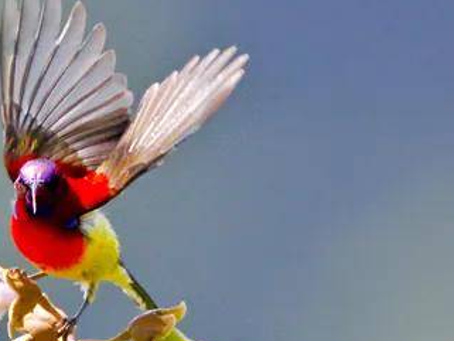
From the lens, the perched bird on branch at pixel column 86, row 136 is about 78 cm away.
